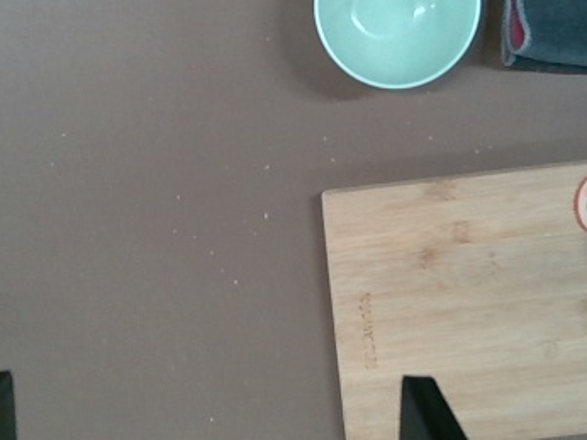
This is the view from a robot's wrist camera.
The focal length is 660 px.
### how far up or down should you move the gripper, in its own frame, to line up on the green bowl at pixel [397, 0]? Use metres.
0.14 metres up

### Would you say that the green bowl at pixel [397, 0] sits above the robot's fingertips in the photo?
yes

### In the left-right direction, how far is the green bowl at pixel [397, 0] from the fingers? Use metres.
0.12 metres to the right

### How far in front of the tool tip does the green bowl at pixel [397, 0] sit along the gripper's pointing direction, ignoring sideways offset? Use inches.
roughly 14 inches

